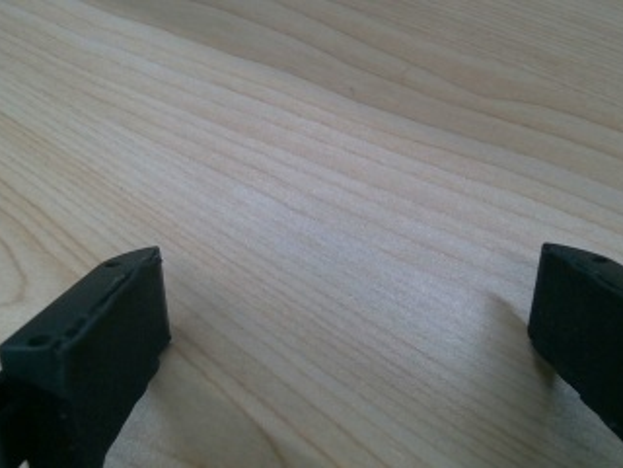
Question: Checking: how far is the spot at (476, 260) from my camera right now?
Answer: about 10.9 cm

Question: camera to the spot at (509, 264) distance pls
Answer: about 10.9 cm

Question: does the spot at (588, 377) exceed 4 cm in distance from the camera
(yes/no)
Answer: yes

